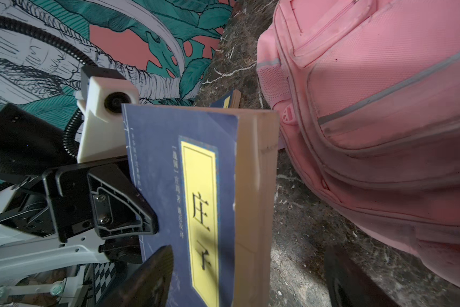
[request] The dark blue book at x=203, y=154 or the blue cover at x=156, y=127: which is closer to the fingertips of the gripper?
[reply] dark blue book
[request] For a robot that picked up the bag at x=381, y=63, which way would it carry it to reach the dark blue book at x=203, y=154, left or right in the frame?
[reply] left
[request] For moving the dark blue book at x=203, y=154 to the bag at x=381, y=63, state the direction in the image: up or down.
[reply] up
[request] Moving 20 centimeters along the pointing direction, do the gripper's fingertips undershoot the bag at x=381, y=63?
[reply] No
